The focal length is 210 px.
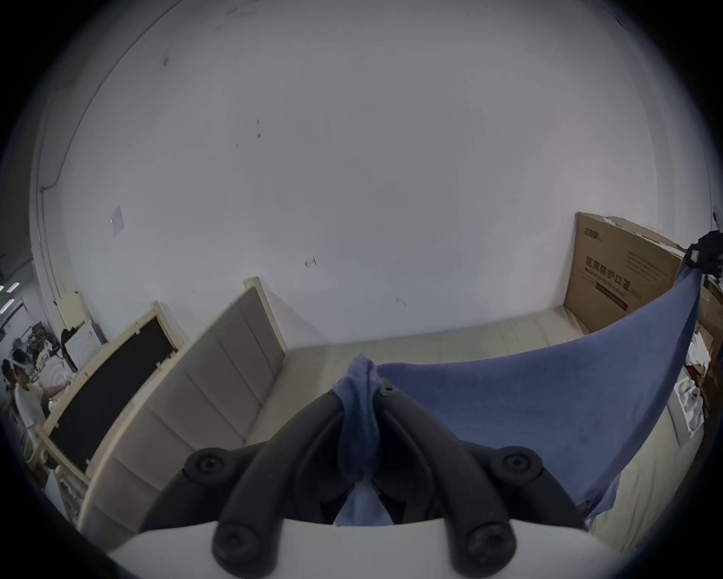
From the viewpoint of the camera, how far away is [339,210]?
28.90 inches

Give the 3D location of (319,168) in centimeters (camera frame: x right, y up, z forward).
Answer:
(-14.9, 43.0, 67.0)

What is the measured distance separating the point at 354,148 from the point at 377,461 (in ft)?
2.59

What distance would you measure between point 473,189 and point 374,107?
45.2 cm

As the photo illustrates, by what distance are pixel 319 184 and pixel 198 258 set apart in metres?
0.71

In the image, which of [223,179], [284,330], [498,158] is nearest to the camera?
[498,158]

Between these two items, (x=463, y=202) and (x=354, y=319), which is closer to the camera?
(x=463, y=202)

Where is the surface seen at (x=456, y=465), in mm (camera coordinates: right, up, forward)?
(27, -50, 44)

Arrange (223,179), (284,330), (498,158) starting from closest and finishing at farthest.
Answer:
(498,158), (223,179), (284,330)

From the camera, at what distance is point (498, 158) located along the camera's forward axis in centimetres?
58.3

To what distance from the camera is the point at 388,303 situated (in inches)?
34.79

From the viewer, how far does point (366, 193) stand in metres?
0.70

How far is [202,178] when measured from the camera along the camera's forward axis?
68.6 centimetres

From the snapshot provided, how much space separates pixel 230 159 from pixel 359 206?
1.888ft

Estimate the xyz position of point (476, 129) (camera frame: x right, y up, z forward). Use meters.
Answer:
(0.407, 0.572, 0.546)

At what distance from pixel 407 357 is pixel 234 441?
71.3 cm

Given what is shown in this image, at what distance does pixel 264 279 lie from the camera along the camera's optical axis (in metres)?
0.88

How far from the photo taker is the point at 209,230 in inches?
31.19

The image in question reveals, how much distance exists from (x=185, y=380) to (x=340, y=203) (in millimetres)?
747

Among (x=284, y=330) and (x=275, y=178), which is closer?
(x=275, y=178)

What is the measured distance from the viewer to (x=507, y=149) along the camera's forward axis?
0.56 m

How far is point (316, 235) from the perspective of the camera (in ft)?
2.56

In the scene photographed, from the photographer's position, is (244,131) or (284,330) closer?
(244,131)
